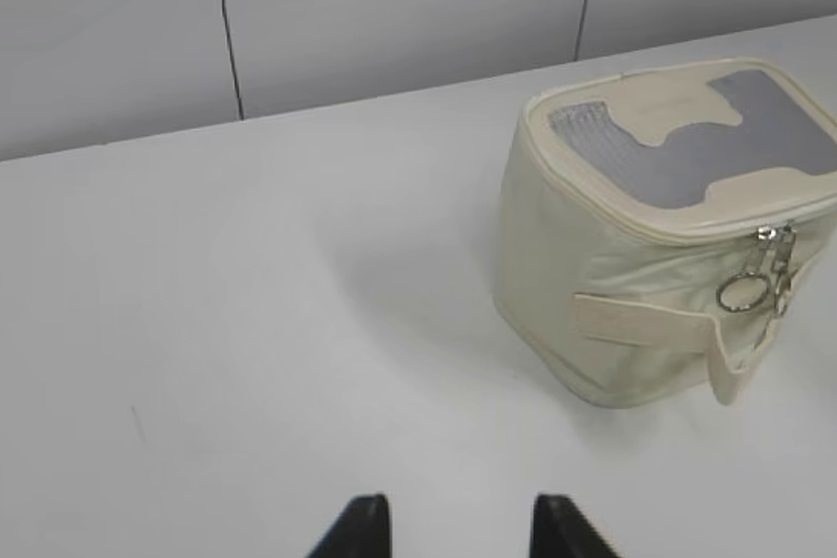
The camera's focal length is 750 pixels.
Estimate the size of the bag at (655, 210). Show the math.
Actual size ≈ 23.2 cm
Edge pixels: (560, 378), (742, 59)
Size in the image = √((742 - 560)² + (378 - 59)²) = 367 px
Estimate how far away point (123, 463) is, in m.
0.42
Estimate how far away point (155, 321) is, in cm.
50.1
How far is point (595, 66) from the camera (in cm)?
79.5
